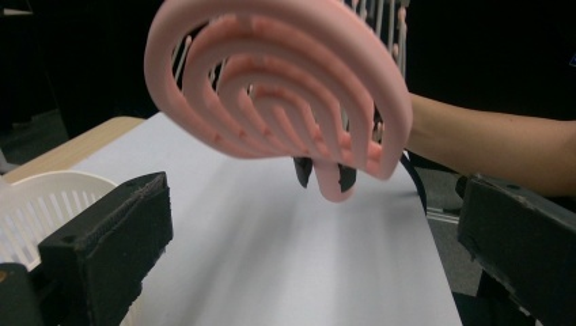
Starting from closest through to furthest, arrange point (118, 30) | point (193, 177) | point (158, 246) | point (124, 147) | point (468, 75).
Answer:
1. point (158, 246)
2. point (193, 177)
3. point (124, 147)
4. point (468, 75)
5. point (118, 30)

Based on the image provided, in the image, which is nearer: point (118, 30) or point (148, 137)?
point (148, 137)

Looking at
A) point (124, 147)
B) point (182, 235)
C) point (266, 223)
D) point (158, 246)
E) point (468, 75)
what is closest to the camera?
point (158, 246)

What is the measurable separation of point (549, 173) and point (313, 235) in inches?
9.79

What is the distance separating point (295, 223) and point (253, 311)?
126mm

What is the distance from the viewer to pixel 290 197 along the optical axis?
1.348 ft

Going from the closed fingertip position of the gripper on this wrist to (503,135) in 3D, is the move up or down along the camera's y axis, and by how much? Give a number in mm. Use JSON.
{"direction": "up", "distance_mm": 34}

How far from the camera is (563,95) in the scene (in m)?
1.050

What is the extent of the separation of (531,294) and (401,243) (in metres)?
0.294

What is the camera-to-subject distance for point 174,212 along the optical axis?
36.6 centimetres

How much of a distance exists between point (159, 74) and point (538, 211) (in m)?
0.098

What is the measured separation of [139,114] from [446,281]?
5.153 ft

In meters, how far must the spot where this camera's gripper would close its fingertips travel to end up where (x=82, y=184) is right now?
0.221

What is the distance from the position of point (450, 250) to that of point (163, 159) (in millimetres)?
1322

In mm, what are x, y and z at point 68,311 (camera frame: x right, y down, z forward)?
(-47, 32, 63)

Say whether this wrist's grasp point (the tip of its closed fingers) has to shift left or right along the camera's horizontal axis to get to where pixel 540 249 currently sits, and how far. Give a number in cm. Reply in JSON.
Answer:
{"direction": "right", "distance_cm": 5.0}

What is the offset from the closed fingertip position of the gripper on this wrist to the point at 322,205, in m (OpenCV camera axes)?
(0.038, 0.052, 0.287)

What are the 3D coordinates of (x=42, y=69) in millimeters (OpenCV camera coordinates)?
(-1582, -601, 1892)

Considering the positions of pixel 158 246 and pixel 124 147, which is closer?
pixel 158 246

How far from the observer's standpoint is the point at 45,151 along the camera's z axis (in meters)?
1.614

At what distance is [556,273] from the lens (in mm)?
67

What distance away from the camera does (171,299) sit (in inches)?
10.46

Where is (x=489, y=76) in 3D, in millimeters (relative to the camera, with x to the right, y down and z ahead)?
(754, -318, 1082)

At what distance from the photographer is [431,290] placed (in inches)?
11.66

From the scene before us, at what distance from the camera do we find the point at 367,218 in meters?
0.384

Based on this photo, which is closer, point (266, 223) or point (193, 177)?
point (266, 223)

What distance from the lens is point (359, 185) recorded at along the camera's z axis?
445 mm
